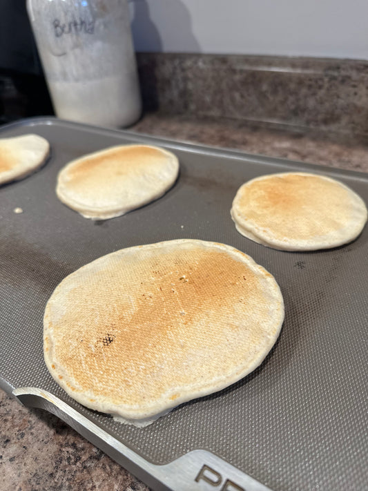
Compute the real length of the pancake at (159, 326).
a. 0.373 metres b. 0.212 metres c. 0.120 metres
c
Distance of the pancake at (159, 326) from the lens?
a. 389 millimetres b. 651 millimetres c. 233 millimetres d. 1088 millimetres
c
